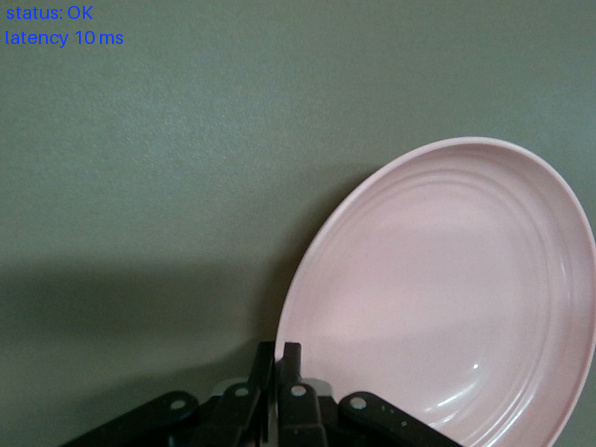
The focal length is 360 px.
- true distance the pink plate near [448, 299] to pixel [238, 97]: 14.3 cm
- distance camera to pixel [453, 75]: 20.1 cm
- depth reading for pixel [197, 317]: 15.6 cm
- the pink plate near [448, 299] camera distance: 18.6 cm
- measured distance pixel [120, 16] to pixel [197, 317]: 12.5 cm
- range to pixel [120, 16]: 13.9 cm
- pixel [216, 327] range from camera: 15.9 cm
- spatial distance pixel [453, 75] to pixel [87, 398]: 23.6 cm
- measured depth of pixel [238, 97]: 15.8 cm
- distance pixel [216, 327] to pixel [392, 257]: 8.7 cm
